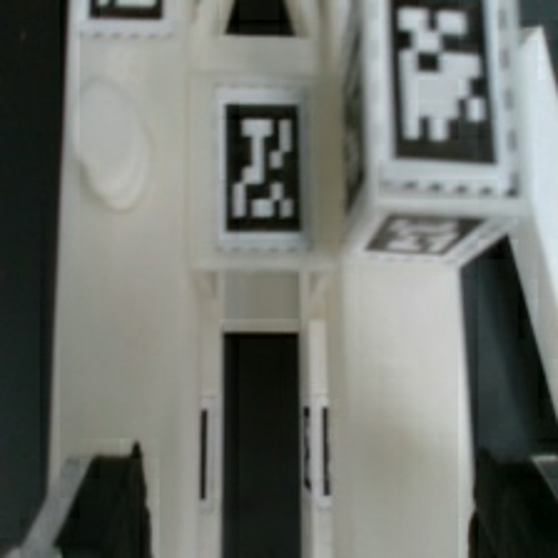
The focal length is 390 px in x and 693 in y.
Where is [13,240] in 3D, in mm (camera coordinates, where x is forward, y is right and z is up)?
(197, -134, 10)

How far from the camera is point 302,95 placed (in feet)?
0.304

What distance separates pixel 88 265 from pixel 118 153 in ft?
0.053

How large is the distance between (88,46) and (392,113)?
0.068 metres

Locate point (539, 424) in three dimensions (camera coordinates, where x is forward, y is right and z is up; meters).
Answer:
(0.229, 0.149, -0.049)

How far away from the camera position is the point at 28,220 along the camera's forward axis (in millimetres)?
196

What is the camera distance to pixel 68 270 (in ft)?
0.283

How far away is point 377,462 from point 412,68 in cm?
4.7

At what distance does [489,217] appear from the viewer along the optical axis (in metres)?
0.066

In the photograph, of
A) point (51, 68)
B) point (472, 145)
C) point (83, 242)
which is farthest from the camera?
point (51, 68)

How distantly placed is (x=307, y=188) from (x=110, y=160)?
42mm

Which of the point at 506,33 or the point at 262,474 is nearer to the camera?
the point at 506,33

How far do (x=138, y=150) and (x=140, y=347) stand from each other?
0.024 meters

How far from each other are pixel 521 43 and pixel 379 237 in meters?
0.129

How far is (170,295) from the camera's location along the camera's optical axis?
0.287ft

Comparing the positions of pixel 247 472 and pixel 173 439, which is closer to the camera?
pixel 173 439

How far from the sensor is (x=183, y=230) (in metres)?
0.088

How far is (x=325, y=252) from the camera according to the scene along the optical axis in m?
0.090

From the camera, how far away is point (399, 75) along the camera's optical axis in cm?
6.5

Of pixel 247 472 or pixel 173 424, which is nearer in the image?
pixel 173 424

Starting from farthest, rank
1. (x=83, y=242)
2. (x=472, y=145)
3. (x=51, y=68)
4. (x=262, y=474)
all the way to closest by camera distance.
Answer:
(x=262, y=474), (x=51, y=68), (x=83, y=242), (x=472, y=145)

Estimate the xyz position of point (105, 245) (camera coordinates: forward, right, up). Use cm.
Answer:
(8.7, -3.9, 0.4)

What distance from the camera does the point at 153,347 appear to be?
87 mm
